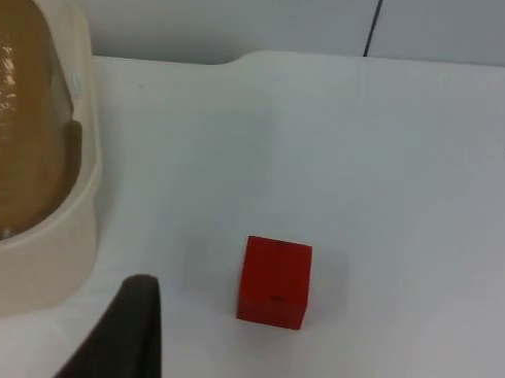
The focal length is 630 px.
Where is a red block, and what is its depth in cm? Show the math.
Position in the image: (273, 298)
Endpoints: (268, 323), (282, 241)
Apparent span = sqrt((282 - 268)**2 + (323 - 241)**2) = 83 px
Actual span ~ 6.6 cm
Distance = focal length * actual span / apparent span = 630 * 6.6 / 83 = 50.1 cm
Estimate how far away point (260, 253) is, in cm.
47.9
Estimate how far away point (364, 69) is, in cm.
67.0
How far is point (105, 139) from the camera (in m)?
0.617
